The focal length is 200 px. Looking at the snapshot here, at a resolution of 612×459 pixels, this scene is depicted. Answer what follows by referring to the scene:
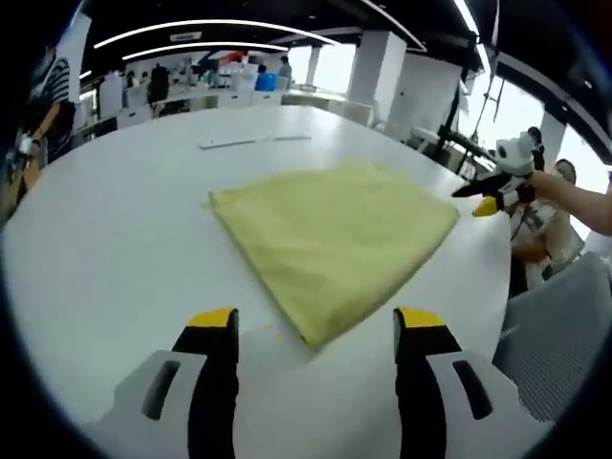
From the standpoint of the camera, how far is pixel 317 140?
20.33 inches

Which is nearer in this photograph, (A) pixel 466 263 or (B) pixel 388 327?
(B) pixel 388 327

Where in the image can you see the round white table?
(105, 239)

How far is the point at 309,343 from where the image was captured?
133 millimetres

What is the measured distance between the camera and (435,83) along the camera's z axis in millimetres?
2921

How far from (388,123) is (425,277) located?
3859mm

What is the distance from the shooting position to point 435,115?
10.598ft

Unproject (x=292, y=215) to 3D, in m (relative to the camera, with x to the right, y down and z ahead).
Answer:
(-0.026, -0.012, 0.235)

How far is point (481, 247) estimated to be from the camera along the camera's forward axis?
26.7 centimetres

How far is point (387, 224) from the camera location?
26.2 cm

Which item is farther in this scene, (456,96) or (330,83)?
(330,83)

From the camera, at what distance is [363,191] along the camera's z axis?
1.038ft

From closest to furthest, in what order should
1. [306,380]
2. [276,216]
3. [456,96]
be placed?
[306,380]
[276,216]
[456,96]

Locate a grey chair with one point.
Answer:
(559,325)

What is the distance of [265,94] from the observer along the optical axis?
1.991 m

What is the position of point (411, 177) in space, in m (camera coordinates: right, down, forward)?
(0.231, -0.117, 0.436)

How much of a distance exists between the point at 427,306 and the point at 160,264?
0.272 m

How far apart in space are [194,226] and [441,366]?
24.2 cm

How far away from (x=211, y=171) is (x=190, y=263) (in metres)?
0.191

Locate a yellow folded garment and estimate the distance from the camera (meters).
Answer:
(334, 233), 0.226 meters
